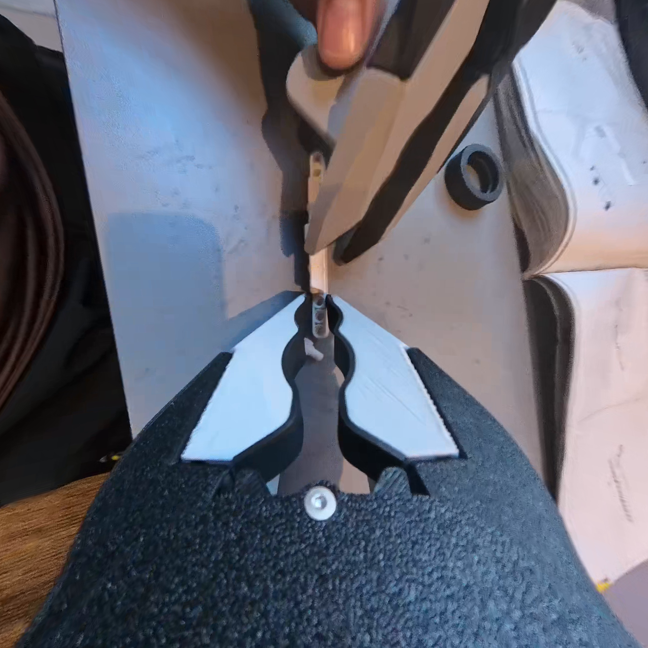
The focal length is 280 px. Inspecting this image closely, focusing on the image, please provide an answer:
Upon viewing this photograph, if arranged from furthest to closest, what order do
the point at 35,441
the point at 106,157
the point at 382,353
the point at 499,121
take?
1. the point at 499,121
2. the point at 35,441
3. the point at 106,157
4. the point at 382,353

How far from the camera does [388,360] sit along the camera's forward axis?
0.092 m

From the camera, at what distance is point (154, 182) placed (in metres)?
0.133

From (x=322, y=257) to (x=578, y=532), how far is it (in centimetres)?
29.5

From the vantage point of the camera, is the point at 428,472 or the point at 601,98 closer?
the point at 428,472

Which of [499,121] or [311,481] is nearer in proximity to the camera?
[311,481]

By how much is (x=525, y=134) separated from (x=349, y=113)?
0.651ft

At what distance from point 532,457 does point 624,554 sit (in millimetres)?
145

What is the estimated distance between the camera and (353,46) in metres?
0.093

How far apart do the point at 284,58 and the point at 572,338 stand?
257mm

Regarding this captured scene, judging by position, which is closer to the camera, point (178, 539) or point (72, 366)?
point (178, 539)

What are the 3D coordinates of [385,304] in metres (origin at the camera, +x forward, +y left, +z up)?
(0.176, -0.039, 0.012)

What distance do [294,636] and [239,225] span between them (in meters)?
0.149

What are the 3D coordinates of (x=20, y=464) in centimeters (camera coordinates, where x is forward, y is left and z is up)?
(18.2, 20.0, -9.3)

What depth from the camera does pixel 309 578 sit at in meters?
0.042

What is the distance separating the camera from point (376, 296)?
174 mm

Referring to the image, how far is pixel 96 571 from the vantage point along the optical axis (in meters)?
0.046

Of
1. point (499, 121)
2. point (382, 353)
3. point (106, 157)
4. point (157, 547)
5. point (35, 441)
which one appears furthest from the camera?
point (499, 121)

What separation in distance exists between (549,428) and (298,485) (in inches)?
8.12

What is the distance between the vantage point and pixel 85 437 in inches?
8.05

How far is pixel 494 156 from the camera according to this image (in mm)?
201

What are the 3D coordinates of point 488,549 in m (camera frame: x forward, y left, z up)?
(0.046, -0.027, -0.037)

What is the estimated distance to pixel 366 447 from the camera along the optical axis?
69 millimetres
